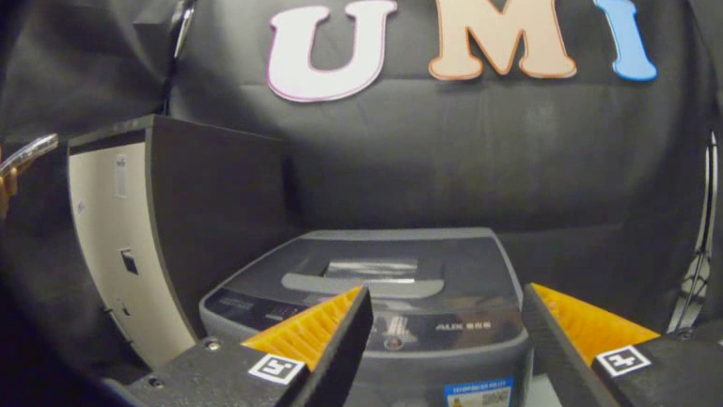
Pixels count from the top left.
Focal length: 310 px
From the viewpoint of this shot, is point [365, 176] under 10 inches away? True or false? False.
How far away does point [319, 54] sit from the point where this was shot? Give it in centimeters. It's 59.0 centimeters away.
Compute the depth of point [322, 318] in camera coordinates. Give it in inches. Point [322, 318] sits about 4.9 inches away.
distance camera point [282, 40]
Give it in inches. Roughly 23.7 inches from the viewpoint.
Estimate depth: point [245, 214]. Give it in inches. I'd say 17.9 inches.
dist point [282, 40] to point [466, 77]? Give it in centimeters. 43.0 centimeters or so.
